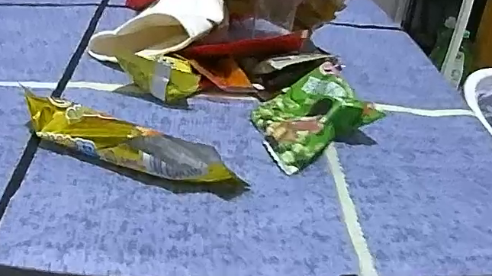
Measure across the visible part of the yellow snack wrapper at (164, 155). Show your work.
Actual span ≈ 11.7 cm
Edges: (29, 113), (242, 180)
Apparent span = sqrt((242 - 29)^2 + (180 - 113)^2) = 223 px
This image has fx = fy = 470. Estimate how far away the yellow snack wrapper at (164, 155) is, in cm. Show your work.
Distance = focal length * actual span / apparent span = 470 * 11.7 / 223 = 24.7 cm
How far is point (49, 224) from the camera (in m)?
0.198
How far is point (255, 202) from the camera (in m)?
0.223
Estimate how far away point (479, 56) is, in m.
1.119
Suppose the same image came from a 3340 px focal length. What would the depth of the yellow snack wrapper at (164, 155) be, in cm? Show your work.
Distance = focal length * actual span / apparent span = 3340 * 11.7 / 223 = 175.2 cm
